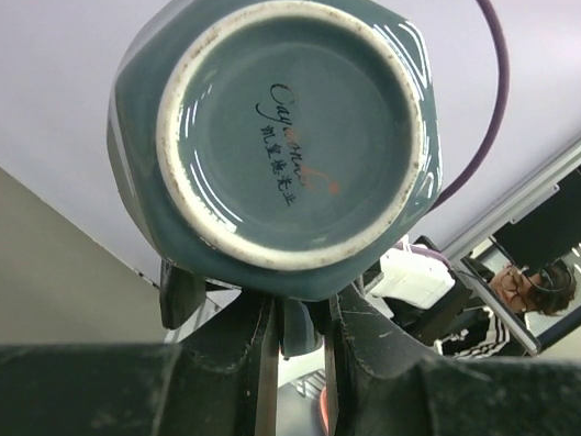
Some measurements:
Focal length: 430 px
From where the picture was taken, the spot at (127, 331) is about 61 cm away.
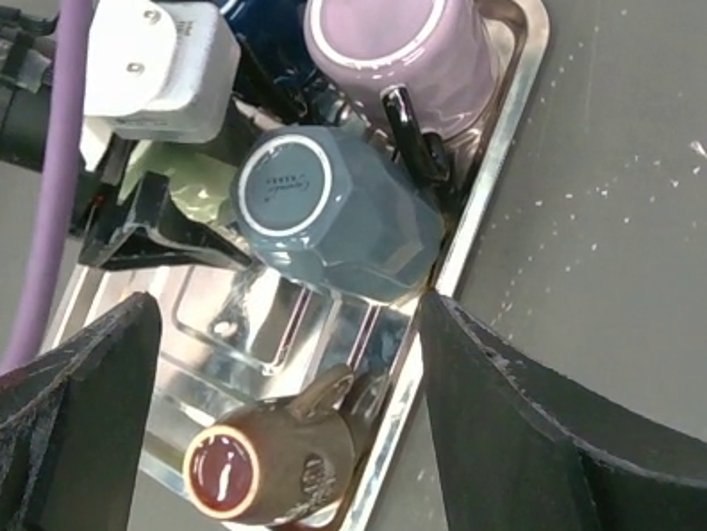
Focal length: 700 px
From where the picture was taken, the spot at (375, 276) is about 34 cm away.
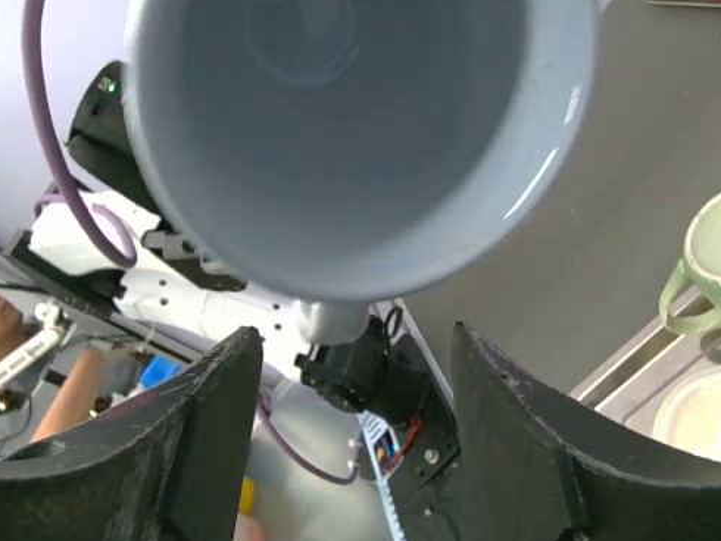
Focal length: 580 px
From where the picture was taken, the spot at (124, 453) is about 7 cm away.
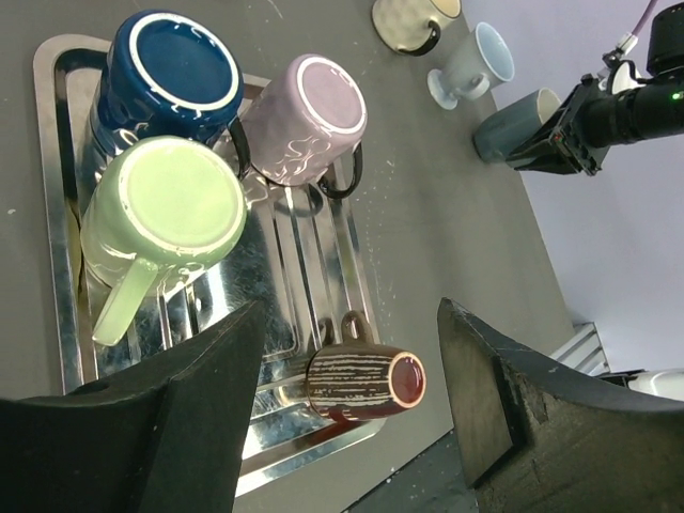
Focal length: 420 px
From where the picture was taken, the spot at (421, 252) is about 50 cm away.
